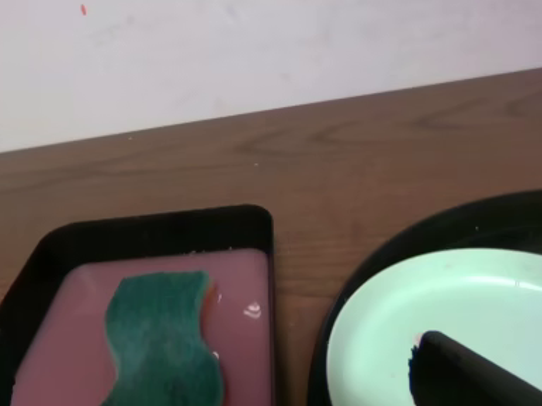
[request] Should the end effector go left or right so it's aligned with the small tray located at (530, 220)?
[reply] right
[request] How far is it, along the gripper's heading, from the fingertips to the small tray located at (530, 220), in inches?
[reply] about 8.5 in
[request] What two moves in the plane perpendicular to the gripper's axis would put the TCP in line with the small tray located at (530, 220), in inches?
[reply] right by 9.0 in / down by 3.6 in
